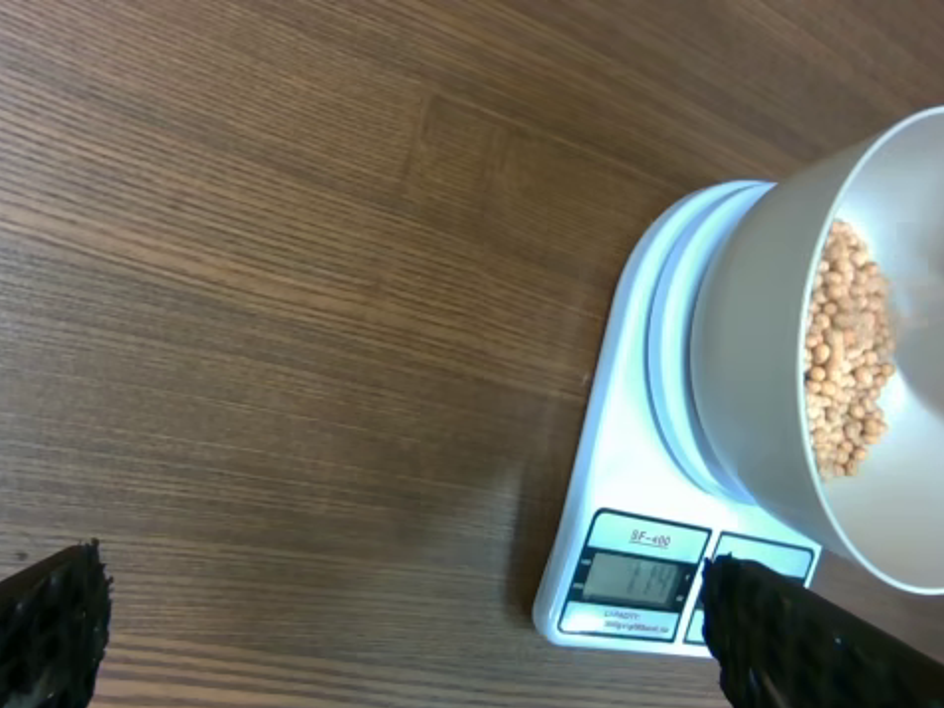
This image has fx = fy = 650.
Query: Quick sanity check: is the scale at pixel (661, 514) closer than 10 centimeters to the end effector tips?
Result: Nope.
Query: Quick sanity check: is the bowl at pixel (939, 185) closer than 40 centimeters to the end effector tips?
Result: Yep.
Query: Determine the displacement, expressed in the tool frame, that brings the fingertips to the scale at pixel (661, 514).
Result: 10.1 centimeters to the right / 10.6 centimeters down / 14.3 centimeters forward.
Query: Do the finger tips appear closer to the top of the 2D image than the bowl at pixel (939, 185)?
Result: Nope.
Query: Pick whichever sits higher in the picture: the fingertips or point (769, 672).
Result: The fingertips.
